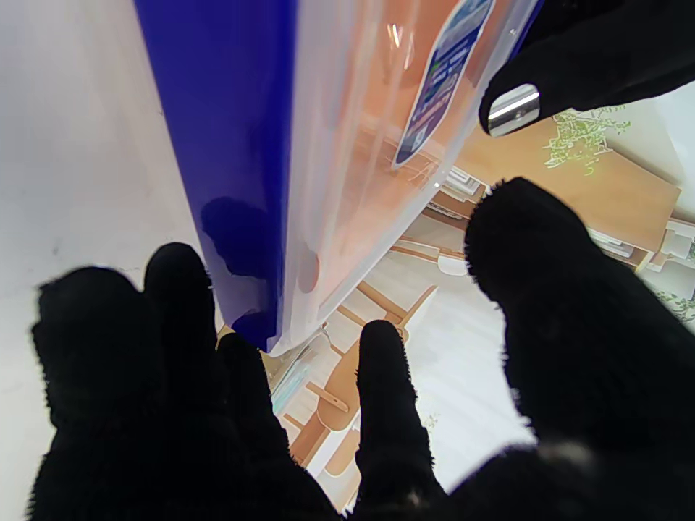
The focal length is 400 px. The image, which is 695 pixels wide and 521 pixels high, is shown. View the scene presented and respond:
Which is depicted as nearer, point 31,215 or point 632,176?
point 31,215

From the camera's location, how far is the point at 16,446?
15.3cm

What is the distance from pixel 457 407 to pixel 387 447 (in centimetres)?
45.9

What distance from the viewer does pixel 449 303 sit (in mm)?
620

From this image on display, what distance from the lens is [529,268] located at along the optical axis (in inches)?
2.66

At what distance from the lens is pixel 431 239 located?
0.692 m

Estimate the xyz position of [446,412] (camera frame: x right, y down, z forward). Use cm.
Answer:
(12.9, 20.2, 53.5)

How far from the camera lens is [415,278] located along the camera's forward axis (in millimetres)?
649

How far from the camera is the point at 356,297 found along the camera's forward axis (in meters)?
0.620

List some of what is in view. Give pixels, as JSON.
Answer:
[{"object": "blue clip", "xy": [232, 145]}]

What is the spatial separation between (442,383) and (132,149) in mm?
514

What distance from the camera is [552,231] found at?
0.070m

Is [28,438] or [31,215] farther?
[28,438]

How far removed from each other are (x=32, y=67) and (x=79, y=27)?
0.052ft

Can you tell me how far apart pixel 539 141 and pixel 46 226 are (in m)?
0.805

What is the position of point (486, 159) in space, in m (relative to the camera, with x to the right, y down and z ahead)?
(0.250, -0.184, 0.752)

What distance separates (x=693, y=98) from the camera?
0.737 m
